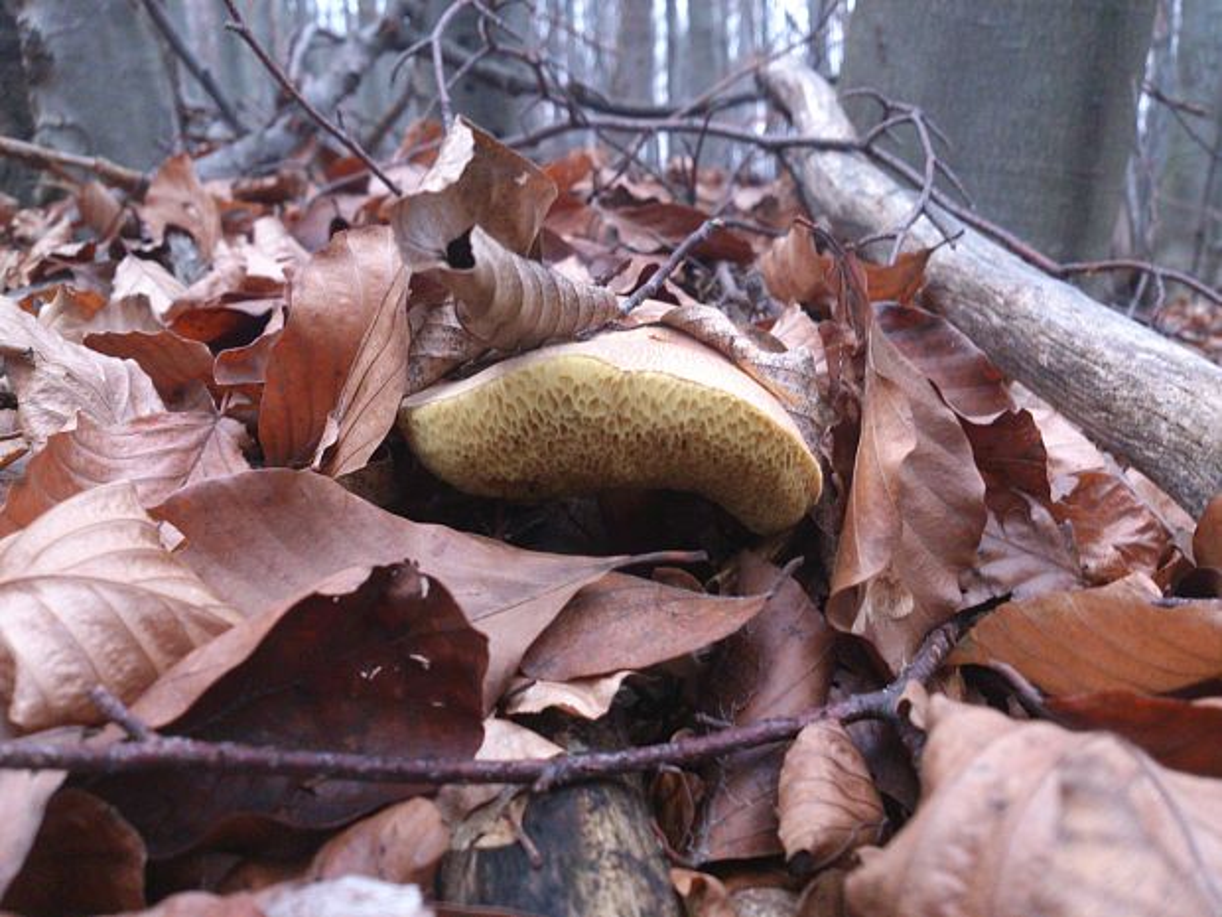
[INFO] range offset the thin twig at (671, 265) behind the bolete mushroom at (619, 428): 60mm
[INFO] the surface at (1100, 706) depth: 178mm
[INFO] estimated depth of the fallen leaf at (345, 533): 206mm
